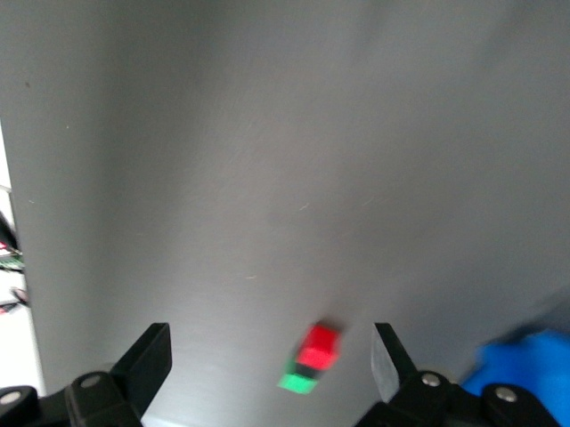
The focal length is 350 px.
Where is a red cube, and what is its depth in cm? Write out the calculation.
Location: (319, 346)
Opposite edges: (312, 368), (327, 328)
Size in pixels = √((327 − 312)² + (368 − 328)²) = 43 px
Actual size ≈ 5.1 cm
Distance from the camera = focal length × actual size / size in pixels = 350 × 5.1 / 43 = 41.5 cm
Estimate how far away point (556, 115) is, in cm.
27.1
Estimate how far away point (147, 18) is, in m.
0.276
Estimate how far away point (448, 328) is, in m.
0.411
